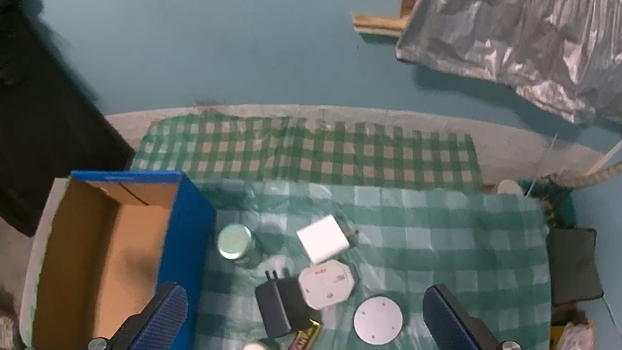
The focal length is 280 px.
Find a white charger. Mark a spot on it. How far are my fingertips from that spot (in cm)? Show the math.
Where the fingertips would meet: pixel (306, 284), depth ≈ 12.9 cm
White charger: pixel (322, 245), depth ≈ 34.2 cm
Ahead = object depth - fingertip depth = 34.2 - 12.9 = 21.3 cm
Right of the fingertips ≈ 2.0 cm
Down from the fingertips ≈ 1.1 cm
Straight-line distance = √(ahead² + right² + down²) = √(21.3² + 2.0² + 1.1²) = 21.4 cm
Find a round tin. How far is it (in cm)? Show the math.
Location: (236, 241)
Edge pixels: (221, 255), (247, 228)
Size in pixels = √((247 - 221)² + (255 - 228)²) = 37 px
Actual size ≈ 4.4 cm
Distance = focal length · actual size / size in pixels = 280 · 4.4 / 37 = 33.3 cm
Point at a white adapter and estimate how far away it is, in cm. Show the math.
Location: (328, 287)
Edge pixels: (302, 292), (352, 276)
Size in pixels = √((352 - 302)² + (292 - 276)²) = 52 px
Actual size ≈ 6.4 cm
Distance = focal length · actual size / size in pixels = 280 · 6.4 / 52 = 34.5 cm
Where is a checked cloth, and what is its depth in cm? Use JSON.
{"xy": [454, 240], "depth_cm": 34.9}
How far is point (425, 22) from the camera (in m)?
0.447
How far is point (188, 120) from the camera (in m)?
0.908
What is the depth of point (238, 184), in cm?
41.2
